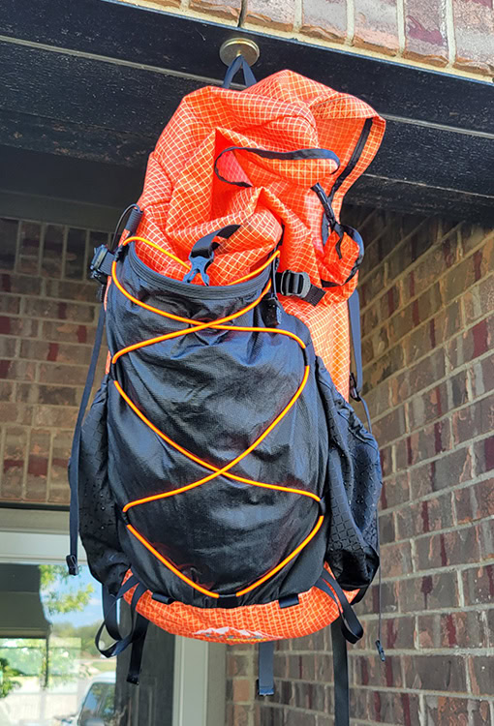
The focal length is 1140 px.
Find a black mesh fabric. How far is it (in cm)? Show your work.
Location: (220, 430)
Endpoints: (118, 264), (301, 589)
Apparent size = sqrt((301 - 118)**2 + (589 - 264)**2) = 373 px
Physical size ~ 43.0 cm
Distance = focal length * physical size / apparent size = 1140 * 43.0 / 373 = 131.4 cm
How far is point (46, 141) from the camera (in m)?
1.665
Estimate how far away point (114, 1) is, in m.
1.454
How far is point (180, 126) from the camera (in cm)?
142.1
